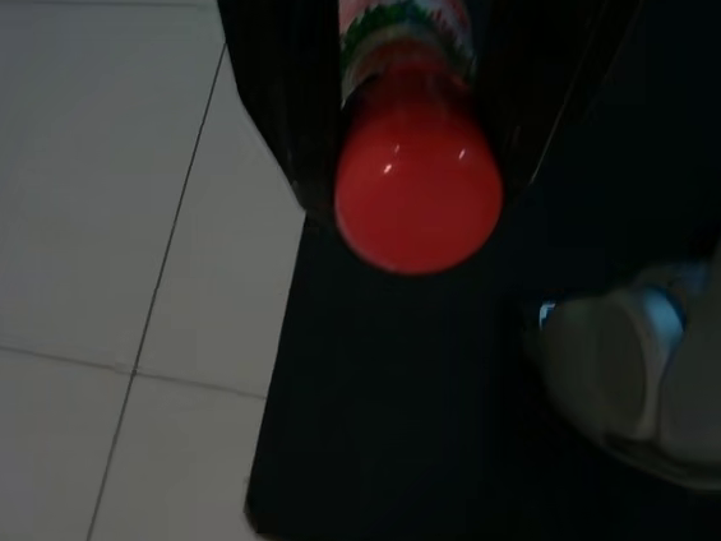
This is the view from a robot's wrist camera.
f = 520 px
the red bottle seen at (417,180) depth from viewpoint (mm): 72
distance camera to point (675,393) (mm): 224
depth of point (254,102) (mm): 70
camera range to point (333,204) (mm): 84
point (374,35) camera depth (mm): 104
